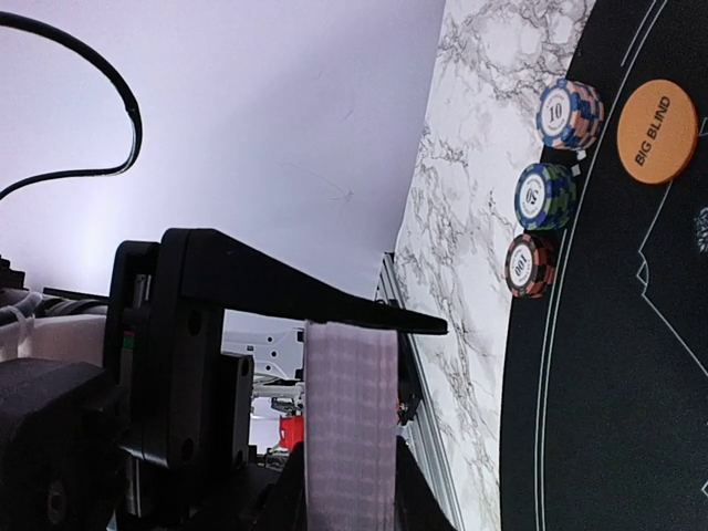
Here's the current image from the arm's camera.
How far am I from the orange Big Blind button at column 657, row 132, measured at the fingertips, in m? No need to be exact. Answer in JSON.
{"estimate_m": 0.18}

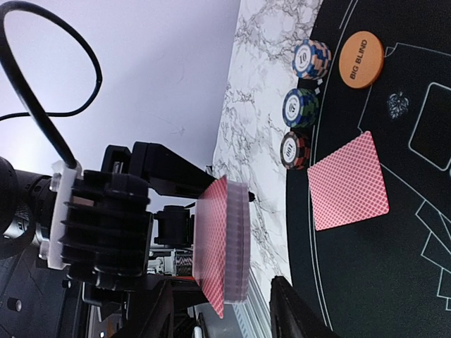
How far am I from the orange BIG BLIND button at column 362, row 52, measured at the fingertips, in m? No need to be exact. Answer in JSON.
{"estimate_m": 0.19}

